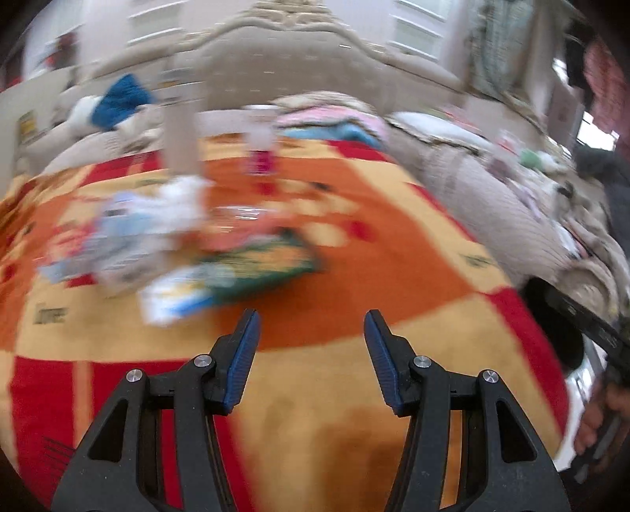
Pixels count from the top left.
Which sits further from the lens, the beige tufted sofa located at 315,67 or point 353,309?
The beige tufted sofa located at 315,67
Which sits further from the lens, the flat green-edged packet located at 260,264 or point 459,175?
Point 459,175
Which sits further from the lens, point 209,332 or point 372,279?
Point 372,279
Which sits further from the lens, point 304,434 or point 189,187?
Point 189,187
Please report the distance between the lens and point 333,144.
49.4 centimetres
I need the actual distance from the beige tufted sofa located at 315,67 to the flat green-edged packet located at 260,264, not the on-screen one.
148.9 centimetres
